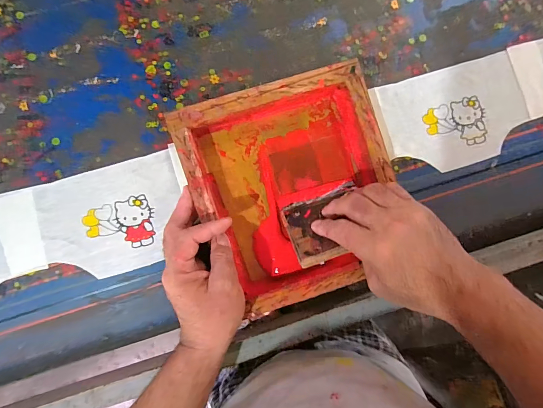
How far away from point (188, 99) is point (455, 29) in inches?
14.66

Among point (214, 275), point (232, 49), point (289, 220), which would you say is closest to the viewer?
point (214, 275)

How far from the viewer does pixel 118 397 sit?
1.386 ft

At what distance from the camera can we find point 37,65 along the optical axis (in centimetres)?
42.5

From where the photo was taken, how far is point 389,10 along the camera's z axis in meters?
0.446

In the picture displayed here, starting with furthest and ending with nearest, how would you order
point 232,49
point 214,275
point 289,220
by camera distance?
point 232,49 → point 289,220 → point 214,275

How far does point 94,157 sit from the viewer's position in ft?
1.391

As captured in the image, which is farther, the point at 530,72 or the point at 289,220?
the point at 530,72

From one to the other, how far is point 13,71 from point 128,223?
0.245 metres

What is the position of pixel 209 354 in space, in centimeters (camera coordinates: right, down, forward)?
(-6.4, 15.4, 33.9)

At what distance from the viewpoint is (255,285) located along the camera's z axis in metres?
0.419

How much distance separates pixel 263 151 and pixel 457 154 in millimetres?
263

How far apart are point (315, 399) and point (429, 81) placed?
16.26 inches

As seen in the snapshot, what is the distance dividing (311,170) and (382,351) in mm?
346

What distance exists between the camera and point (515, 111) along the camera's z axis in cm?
44.9

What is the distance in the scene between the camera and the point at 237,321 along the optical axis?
0.349 m

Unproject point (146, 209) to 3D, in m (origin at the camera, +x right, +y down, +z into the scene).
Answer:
(-0.160, 0.006, 0.424)

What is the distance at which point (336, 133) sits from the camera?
1.433ft

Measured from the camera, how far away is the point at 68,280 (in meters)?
0.415

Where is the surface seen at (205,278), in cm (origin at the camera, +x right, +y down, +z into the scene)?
(-6.9, 7.7, 34.3)

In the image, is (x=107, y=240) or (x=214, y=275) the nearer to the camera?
(x=214, y=275)

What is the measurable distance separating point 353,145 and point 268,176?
119 mm
